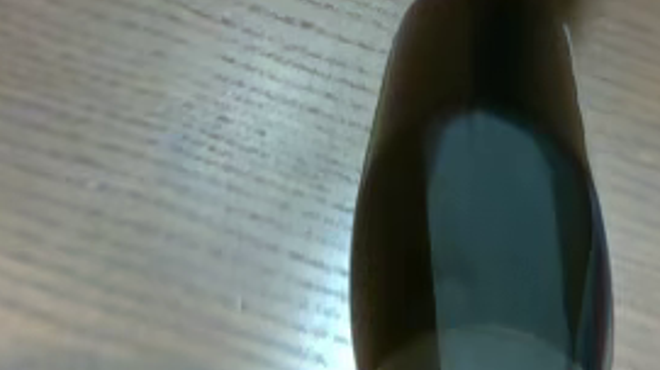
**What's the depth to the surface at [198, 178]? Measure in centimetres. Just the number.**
20.1

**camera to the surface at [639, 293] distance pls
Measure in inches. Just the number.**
7.7

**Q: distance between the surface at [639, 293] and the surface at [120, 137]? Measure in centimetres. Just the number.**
13.4

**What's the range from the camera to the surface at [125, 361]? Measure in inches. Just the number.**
9.2

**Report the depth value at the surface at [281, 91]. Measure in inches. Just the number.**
7.3

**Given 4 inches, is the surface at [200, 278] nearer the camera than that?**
no

